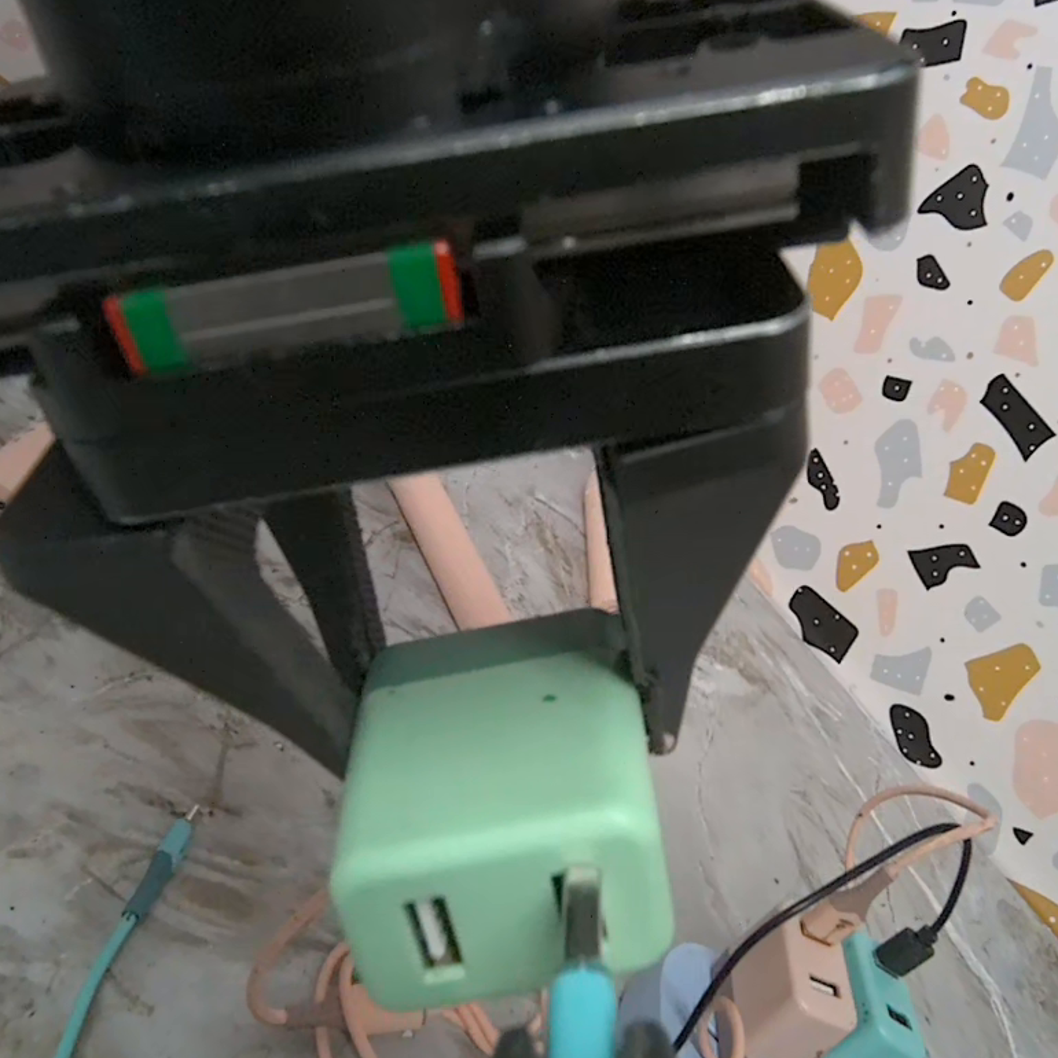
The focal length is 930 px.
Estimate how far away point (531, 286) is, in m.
0.081
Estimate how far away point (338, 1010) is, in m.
0.276
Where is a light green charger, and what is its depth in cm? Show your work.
Position in the image: (499, 756)
Opposite edges: (461, 633), (515, 993)
Size in pixels = √((515 - 461)² + (993 - 633)²) = 364 px
Physical size ≈ 4.8 cm
Distance = focal length · physical size / size in pixels = 930 · 4.8 / 364 = 12.3 cm
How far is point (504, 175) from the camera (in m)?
0.075
